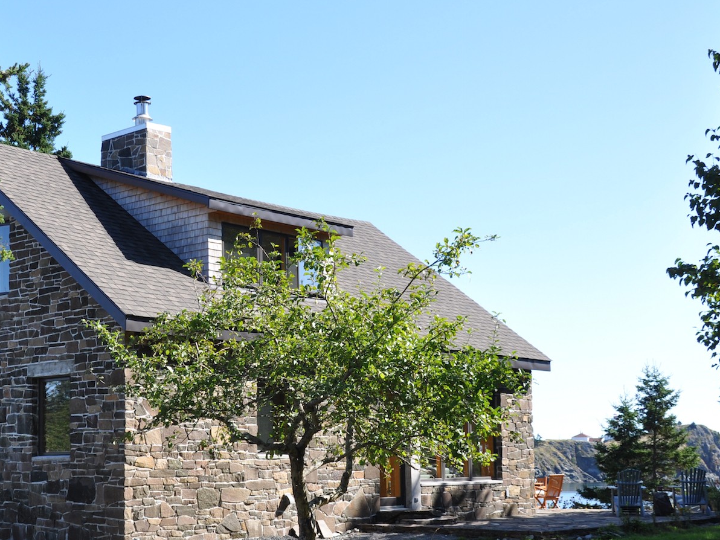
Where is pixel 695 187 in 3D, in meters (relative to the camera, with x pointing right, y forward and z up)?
(4.44, 13.35, 1.09)

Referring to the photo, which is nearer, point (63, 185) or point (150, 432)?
point (150, 432)

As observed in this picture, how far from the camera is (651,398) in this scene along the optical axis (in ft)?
96.6

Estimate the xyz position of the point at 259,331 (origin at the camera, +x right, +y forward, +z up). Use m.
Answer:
(-1.15, 11.16, -0.70)

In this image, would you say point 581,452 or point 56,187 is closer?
point 56,187

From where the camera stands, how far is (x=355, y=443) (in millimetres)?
12805

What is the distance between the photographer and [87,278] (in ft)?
47.3

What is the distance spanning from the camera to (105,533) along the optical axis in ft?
45.8

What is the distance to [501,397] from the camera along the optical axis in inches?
809

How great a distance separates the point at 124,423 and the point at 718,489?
38.9ft

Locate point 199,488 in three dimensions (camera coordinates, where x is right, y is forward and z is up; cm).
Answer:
(-248, 1492, -337)

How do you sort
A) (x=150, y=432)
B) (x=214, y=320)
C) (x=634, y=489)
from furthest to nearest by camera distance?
(x=634, y=489) > (x=150, y=432) > (x=214, y=320)

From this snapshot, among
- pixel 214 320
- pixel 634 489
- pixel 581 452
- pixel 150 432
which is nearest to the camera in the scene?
pixel 214 320

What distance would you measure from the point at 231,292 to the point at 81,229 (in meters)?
5.98

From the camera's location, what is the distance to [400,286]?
847 inches

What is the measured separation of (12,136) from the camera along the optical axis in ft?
107

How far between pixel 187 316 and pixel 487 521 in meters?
9.63

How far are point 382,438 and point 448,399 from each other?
84 centimetres

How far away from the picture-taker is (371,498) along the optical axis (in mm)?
17806

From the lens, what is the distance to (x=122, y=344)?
497 inches

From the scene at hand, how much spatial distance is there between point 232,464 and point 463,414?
234 inches

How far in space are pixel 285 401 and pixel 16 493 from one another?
6392 mm
